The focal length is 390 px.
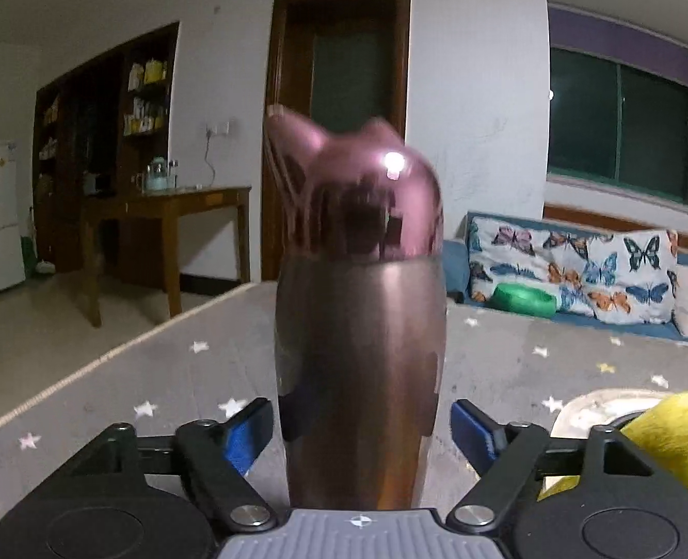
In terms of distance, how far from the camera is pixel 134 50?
2.554 m

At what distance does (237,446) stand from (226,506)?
0.124ft

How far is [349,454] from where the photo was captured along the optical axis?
112mm

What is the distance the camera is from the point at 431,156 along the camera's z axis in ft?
6.702

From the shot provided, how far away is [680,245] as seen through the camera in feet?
5.716

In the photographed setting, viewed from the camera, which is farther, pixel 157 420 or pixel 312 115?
pixel 312 115

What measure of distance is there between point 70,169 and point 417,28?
3427 millimetres

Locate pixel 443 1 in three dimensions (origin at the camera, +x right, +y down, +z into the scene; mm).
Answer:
(551, -1663, 1780)

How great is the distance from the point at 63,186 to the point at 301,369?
4332 mm

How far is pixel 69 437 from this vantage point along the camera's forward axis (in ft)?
0.745

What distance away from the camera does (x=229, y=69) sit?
2.330 metres

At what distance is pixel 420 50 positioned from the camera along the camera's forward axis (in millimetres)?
1910

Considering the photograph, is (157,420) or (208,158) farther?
(208,158)

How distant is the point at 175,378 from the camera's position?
13.09 inches

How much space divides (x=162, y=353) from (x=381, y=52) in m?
2.444

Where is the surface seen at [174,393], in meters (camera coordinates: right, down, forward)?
(-0.152, 0.097, 0.308)

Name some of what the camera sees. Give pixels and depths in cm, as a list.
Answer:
- bottle (361,341): 10.5 cm
- table (103,393): 29.5 cm

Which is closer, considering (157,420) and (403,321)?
(403,321)
